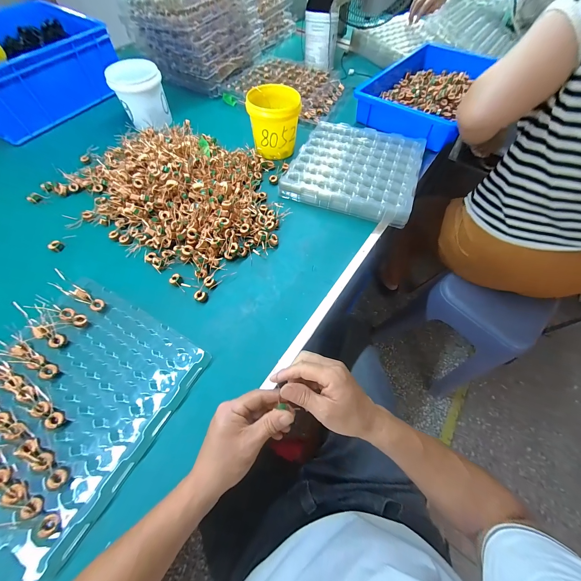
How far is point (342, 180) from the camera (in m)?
0.573
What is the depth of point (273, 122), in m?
0.545
